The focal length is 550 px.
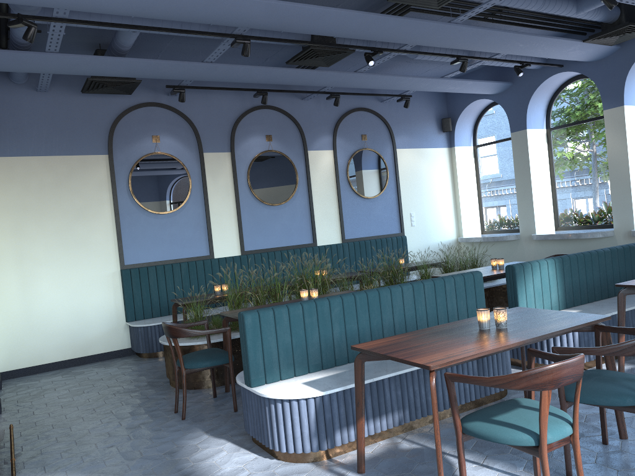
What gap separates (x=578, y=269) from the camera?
534cm

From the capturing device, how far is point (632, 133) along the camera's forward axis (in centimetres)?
750

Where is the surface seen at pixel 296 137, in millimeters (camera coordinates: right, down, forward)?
(-328, -1581, 8679)

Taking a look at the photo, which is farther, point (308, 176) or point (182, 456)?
point (308, 176)

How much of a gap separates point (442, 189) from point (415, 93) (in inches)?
71.7

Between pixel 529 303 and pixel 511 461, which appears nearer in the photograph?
pixel 511 461

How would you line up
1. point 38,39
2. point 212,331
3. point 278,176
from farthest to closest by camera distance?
point 278,176 → point 38,39 → point 212,331

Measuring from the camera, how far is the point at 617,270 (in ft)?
18.5

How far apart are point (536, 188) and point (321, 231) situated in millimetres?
3541

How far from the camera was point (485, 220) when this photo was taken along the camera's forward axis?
1038 cm

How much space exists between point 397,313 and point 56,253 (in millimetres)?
4757

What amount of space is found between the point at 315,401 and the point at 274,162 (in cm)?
553

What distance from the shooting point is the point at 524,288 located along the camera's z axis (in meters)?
4.94

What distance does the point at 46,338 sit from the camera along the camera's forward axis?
684cm

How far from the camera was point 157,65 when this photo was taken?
6134 millimetres

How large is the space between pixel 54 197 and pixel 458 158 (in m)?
6.86

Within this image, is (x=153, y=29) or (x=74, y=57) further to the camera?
(x=74, y=57)

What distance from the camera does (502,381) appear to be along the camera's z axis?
2408 mm

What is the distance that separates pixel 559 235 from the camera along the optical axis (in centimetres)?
813

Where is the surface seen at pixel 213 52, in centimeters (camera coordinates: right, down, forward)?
(-114, -204, 605)

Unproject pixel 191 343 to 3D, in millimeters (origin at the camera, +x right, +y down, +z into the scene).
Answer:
(-1213, 1017, 5288)

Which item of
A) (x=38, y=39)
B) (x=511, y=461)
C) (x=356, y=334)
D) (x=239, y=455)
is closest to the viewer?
(x=511, y=461)

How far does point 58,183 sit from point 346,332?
4782 mm
